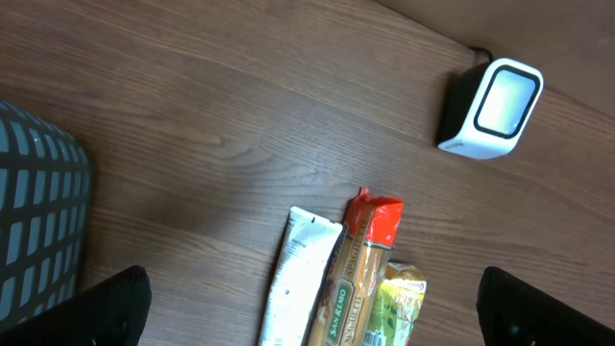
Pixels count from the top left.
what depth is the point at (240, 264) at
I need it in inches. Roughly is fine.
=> 16
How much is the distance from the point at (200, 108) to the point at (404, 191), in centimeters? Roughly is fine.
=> 30
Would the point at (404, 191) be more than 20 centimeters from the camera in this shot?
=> Yes
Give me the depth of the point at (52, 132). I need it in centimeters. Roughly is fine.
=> 27
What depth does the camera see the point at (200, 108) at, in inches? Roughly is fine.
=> 15
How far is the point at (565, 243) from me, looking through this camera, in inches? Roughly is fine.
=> 20
